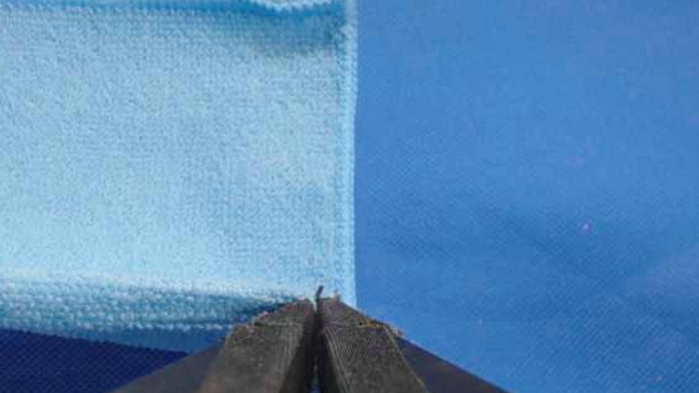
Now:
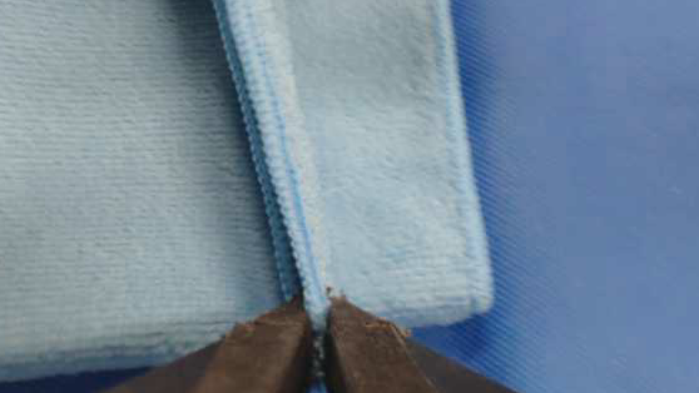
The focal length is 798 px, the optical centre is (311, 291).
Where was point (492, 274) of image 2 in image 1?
out of view
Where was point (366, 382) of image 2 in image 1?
on the gripper
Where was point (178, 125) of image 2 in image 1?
out of view
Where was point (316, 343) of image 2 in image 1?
moved
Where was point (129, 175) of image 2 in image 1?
out of view
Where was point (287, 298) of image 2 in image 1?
moved
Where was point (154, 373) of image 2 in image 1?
on the gripper
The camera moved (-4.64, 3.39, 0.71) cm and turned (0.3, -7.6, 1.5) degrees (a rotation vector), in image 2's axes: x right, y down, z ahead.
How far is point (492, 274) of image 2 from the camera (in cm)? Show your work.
In image 1: out of view, so can't triangulate
Depth by eye: about 17.9 cm
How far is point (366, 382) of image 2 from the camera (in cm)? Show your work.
In image 1: it moves with the camera, so can't triangulate
Depth by eye: about 10.7 cm
